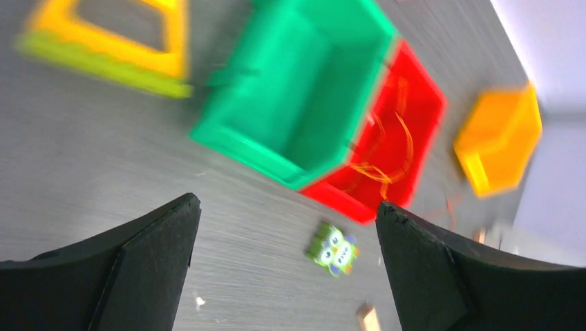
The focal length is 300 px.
green bin position in the image: (304, 90)
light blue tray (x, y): not in this picture
